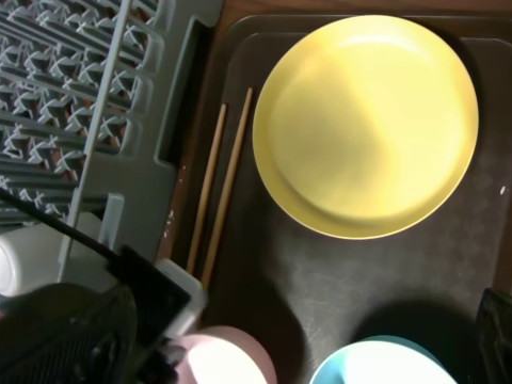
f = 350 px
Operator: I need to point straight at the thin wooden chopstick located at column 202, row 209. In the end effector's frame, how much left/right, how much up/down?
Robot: 10.4 centimeters to the left / 9.3 centimeters down
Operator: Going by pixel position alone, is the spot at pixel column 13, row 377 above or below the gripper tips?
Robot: Below
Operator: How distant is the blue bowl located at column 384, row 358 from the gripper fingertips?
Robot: About 21.2 centimeters
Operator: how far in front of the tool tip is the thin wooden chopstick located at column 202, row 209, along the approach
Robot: About 24.1 centimeters
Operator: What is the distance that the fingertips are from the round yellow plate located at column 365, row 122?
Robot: About 23.1 centimeters
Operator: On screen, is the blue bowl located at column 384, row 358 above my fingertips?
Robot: No
